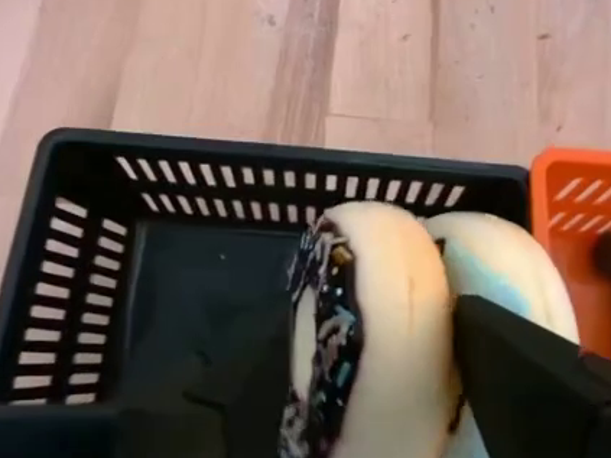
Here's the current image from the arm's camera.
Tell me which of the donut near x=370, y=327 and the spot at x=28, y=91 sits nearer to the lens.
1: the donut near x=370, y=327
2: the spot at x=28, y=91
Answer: 1
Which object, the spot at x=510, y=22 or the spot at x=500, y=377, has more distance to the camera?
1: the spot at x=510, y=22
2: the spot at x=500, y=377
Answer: 1
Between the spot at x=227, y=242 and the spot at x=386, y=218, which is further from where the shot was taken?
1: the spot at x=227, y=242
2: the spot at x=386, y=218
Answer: 1
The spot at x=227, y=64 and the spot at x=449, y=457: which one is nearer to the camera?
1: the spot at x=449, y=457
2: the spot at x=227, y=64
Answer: 1
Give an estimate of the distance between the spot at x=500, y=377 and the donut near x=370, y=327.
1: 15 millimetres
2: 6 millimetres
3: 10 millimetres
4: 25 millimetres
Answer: 4
